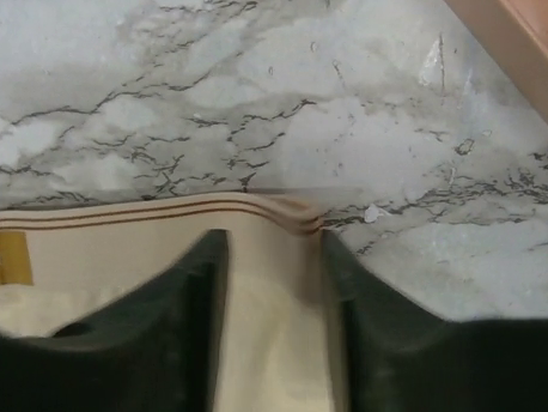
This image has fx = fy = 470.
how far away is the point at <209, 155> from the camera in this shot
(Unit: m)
0.190 metres

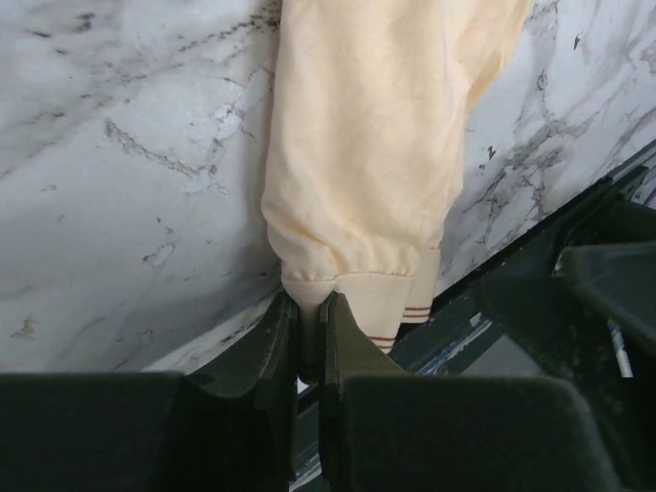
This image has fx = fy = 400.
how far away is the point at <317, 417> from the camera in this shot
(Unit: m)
0.046 metres

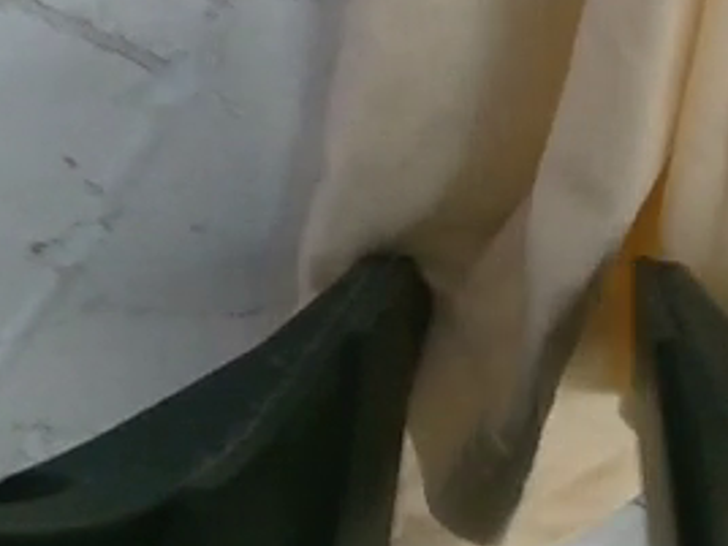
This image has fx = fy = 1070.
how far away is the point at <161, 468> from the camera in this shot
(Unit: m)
0.082 metres

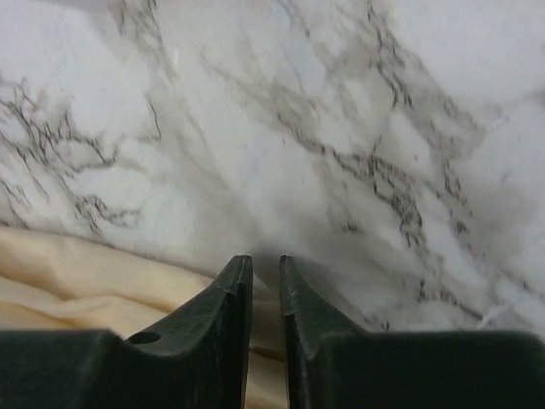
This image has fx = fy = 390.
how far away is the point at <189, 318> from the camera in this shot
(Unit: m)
0.085 metres

